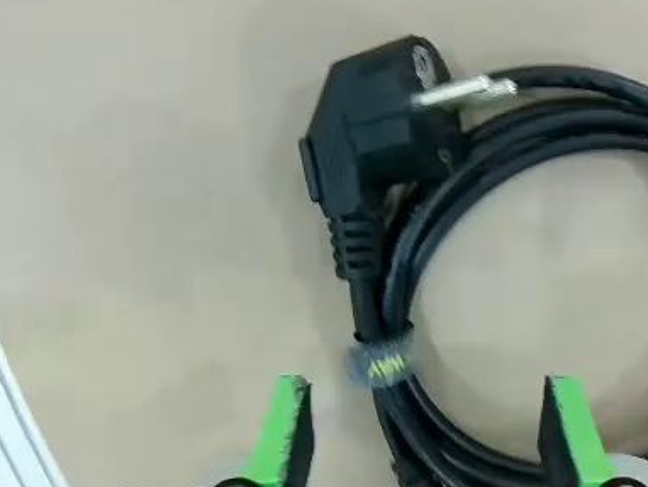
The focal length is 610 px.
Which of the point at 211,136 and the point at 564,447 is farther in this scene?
the point at 211,136

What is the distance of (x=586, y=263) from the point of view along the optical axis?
0.605 feet

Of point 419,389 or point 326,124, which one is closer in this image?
point 326,124

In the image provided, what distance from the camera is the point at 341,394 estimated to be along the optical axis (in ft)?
0.661

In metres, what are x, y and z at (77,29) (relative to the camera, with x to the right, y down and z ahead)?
(-0.083, -0.070, 0.184)

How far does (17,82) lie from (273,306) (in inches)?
4.65

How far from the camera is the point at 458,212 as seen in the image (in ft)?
0.577

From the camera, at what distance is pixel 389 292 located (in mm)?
176

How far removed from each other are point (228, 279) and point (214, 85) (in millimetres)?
61

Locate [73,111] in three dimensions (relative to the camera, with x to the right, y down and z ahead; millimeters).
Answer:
(-84, -44, 190)

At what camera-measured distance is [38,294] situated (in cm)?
20.5

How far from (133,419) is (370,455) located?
87mm

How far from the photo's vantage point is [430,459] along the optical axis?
0.181m

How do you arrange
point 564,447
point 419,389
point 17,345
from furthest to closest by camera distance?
point 17,345
point 419,389
point 564,447

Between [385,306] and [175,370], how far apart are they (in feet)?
0.261

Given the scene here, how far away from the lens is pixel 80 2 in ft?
0.597

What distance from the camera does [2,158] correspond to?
0.196m

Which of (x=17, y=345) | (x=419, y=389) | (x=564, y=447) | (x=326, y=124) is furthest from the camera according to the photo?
(x=17, y=345)

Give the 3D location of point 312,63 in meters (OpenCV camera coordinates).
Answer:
(-0.004, -0.054, 0.180)

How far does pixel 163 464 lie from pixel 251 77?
14.1 centimetres

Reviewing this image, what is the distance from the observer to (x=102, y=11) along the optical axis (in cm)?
18.2

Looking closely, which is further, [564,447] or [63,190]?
[63,190]

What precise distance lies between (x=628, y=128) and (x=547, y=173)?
29mm
